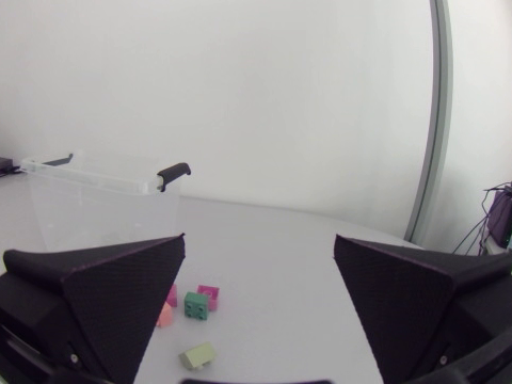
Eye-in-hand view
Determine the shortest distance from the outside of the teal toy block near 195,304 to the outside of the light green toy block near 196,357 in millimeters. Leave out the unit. 71
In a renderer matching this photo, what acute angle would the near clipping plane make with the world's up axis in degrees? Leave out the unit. 15
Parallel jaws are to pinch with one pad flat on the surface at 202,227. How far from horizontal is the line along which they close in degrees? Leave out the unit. 90
